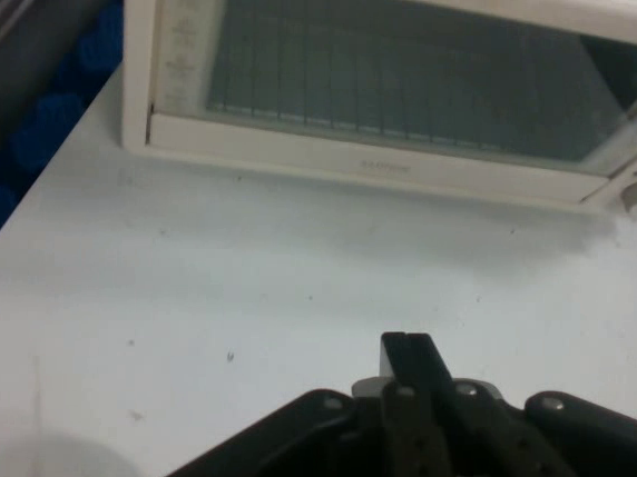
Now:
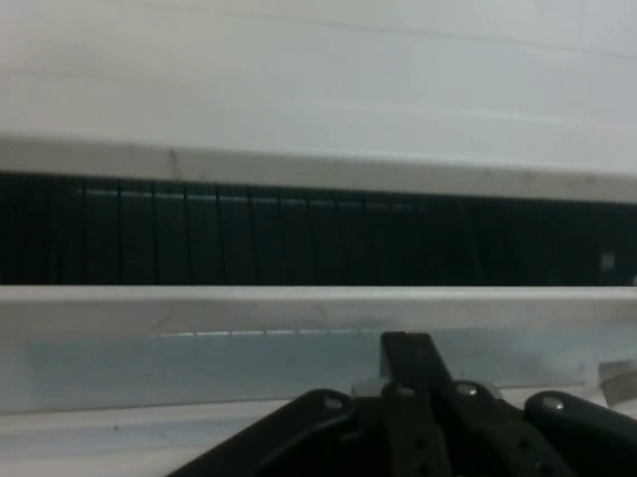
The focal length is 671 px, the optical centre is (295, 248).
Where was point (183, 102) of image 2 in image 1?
out of view
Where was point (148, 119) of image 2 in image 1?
out of view
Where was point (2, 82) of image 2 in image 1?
out of view
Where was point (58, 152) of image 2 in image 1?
out of view
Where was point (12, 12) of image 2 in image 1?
out of view
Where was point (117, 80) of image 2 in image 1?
out of view
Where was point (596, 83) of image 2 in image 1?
out of view
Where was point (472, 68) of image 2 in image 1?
out of view
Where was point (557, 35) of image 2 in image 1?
out of view
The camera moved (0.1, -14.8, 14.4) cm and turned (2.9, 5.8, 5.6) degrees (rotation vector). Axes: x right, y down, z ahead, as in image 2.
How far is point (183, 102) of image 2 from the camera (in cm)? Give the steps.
Match in image 1: out of view, so can't triangulate
Depth ≈ 19.4 cm
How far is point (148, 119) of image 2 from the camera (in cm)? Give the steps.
Match in image 1: out of view, so can't triangulate
Depth ≈ 18.8 cm
